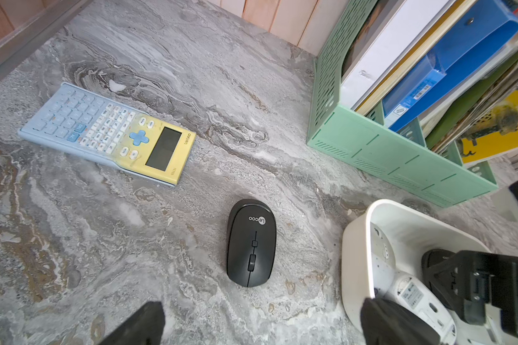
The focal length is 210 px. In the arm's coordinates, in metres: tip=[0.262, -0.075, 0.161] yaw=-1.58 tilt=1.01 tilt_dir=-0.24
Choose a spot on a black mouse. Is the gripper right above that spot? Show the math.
Black mouse: at (252, 221)
Where the gripper would land: (213, 309)
Error right in the picture: about 0.030 m
Error up in the picture: about 0.082 m
Picture right, in the arm's axes = (cos(yaw), sin(yaw)) = (cos(-1.58), sin(-1.58)) = (-0.009, -1.000)
Picture up, in the arm's axes = (-sin(yaw), cos(yaw)) = (1.000, -0.009)
Move = error right * picture right + error up * picture up = 0.030 * (-0.009, -1.000) + 0.082 * (1.000, -0.009) = (0.082, -0.031) m
Target = tip + move = (0.262, -0.075) + (0.082, -0.031) = (0.344, -0.106) m
Distance to move = sqrt(0.082^2 + (-0.031)^2) = 0.088 m
Lined up (within 0.02 m)? 0.088 >= 0.02, so no
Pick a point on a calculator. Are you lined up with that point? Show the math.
Calculator: at (84, 124)
Where the gripper would land: (213, 309)
Error right in the picture: about -0.166 m
Error up in the picture: about 0.172 m
Picture right, in the arm's axes = (cos(yaw), sin(yaw)) = (cos(-1.58), sin(-1.58)) = (-0.009, -1.000)
Picture up, in the arm's axes = (-sin(yaw), cos(yaw)) = (1.000, -0.009)
Move = error right * picture right + error up * picture up = -0.166 * (-0.009, -1.000) + 0.172 * (1.000, -0.009) = (0.173, 0.164) m
Target = tip + move = (0.262, -0.075) + (0.173, 0.164) = (0.435, 0.089) m
Distance to move = sqrt(0.173^2 + 0.164^2) = 0.238 m
Lined up (within 0.02 m)? 0.238 >= 0.02, so no
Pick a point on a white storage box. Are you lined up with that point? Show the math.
White storage box: at (415, 233)
Where the gripper would land: (213, 309)
Error right in the picture: about 0.294 m
Error up in the picture: about 0.096 m
Picture right, in the arm's axes = (cos(yaw), sin(yaw)) = (cos(-1.58), sin(-1.58)) = (-0.009, -1.000)
Picture up, in the arm's axes = (-sin(yaw), cos(yaw)) = (1.000, -0.009)
Move = error right * picture right + error up * picture up = 0.294 * (-0.009, -1.000) + 0.096 * (1.000, -0.009) = (0.093, -0.295) m
Target = tip + move = (0.262, -0.075) + (0.093, -0.295) = (0.355, -0.370) m
Distance to move = sqrt(0.093^2 + (-0.295)^2) = 0.309 m
Lined up (within 0.02 m)? 0.309 >= 0.02, so no
